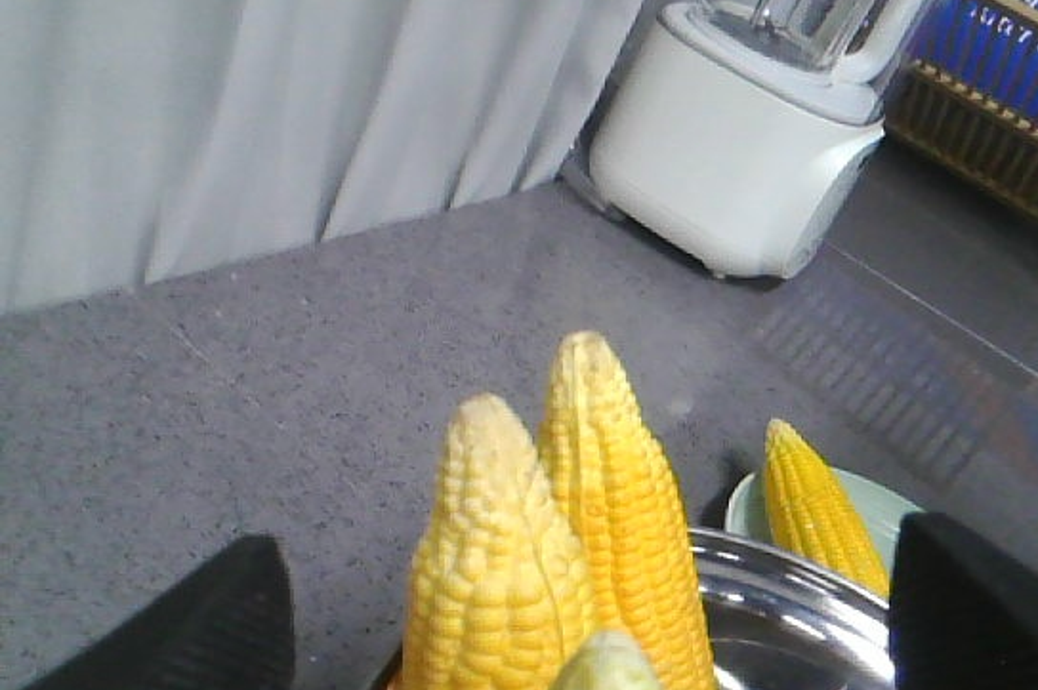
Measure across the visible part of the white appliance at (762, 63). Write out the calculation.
True span ≈ 20.2 cm
Endpoints: (664, 8), (880, 129)
Span in the image = √((880 − 664)² + (129 − 8)²) = 248 px
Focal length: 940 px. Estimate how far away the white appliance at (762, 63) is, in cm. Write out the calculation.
Depth = focal length × true span ÷ span in the image = 940 × 20.2 ÷ 248 = 76.6 cm
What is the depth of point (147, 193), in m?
0.485
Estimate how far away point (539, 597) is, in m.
0.189
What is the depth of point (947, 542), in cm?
10.8
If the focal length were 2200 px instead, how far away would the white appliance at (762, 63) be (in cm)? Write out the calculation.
Depth = focal length × true span ÷ span in the image = 2200 × 20.2 ÷ 248 = 179.2 cm
